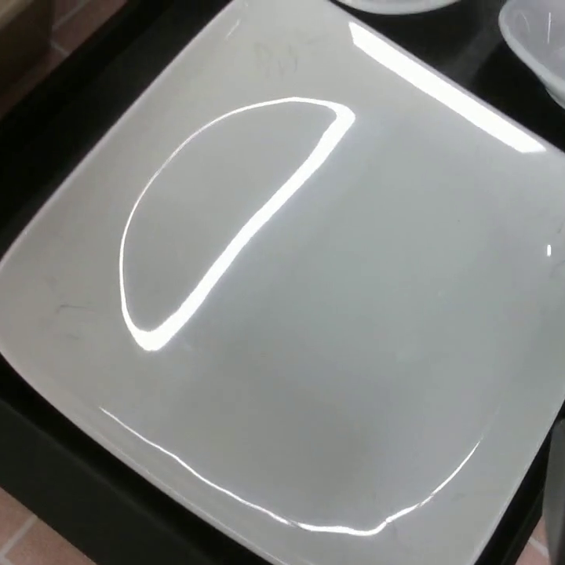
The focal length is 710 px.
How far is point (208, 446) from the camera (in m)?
0.30
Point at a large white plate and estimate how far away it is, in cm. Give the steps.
Pixel: (302, 283)
Edges: (179, 500), (450, 82)
Size in the image = sqrt((450 - 179)^2 + (500 - 82)^2) = 498 px
Physical size: about 24.2 cm
Depth = focal length * physical size / size in the image = 710 * 24.2 / 498 = 34.5 cm
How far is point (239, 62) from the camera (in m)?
0.36
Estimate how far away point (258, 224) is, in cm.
33.6
